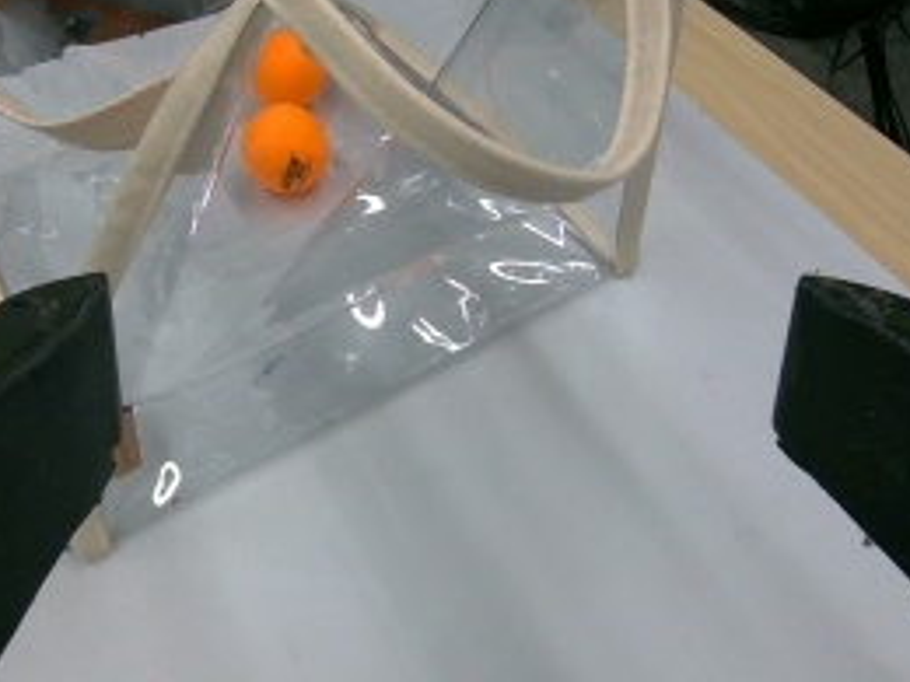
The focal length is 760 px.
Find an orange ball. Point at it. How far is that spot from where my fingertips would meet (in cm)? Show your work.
Where the fingertips would meet: at (444, 305), depth ≈ 11.2 cm
Orange ball: at (285, 145), depth ≈ 34.1 cm
Forward = object depth - fingertip depth = 34.1 - 11.2 = 22.9 cm
Right of the fingertips ≈ -5.3 cm
Down from the fingertips ≈ -5.8 cm
Total distance = sqrt(forward^2 + right^2 + down^2) = sqrt(22.9^2 + (-5.3)^2 + (-5.8)^2) = 24.2 cm
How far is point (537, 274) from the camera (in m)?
0.34
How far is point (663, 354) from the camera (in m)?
0.31
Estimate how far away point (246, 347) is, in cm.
31.4
